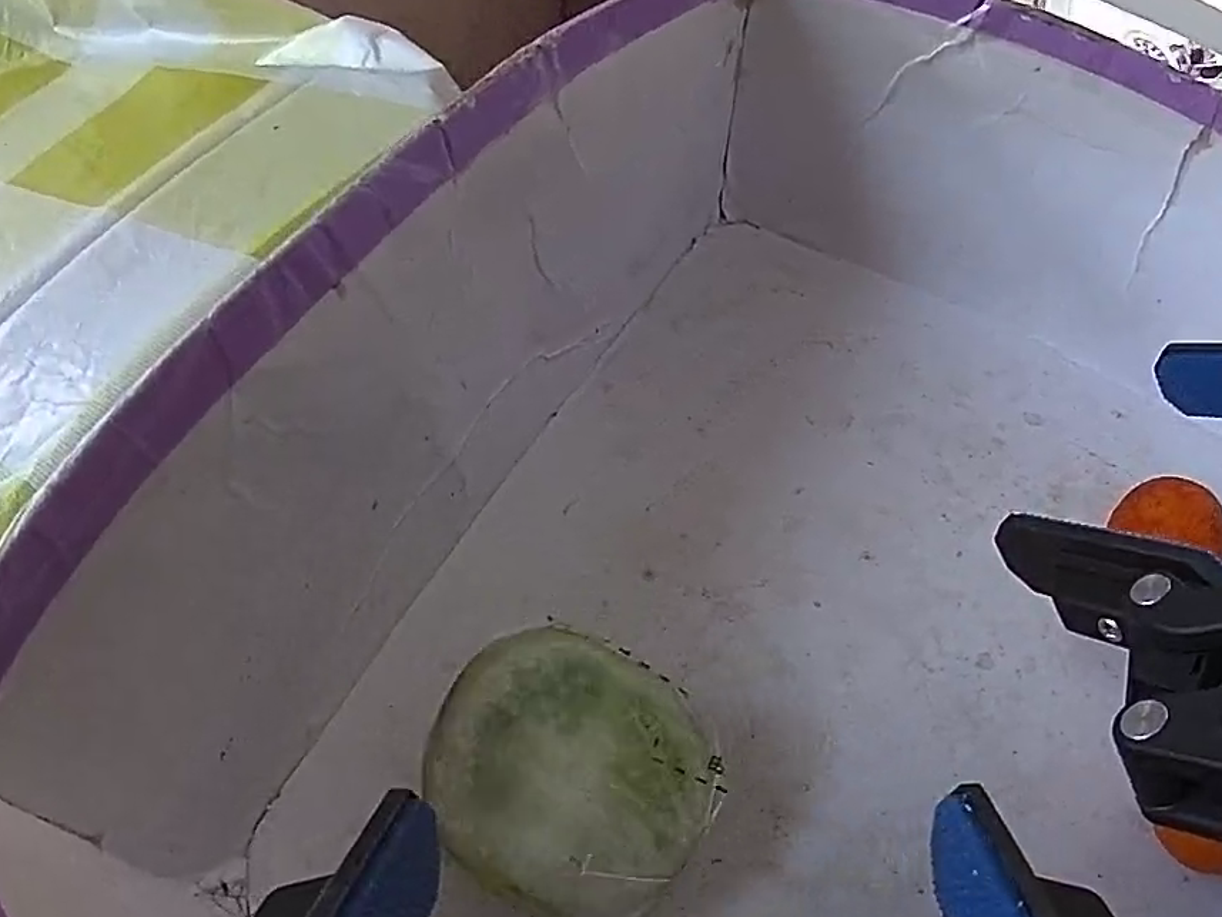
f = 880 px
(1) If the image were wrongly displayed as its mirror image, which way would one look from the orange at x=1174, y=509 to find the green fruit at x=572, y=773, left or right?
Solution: right
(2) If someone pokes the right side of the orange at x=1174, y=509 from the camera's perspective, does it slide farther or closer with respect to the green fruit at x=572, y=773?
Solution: closer
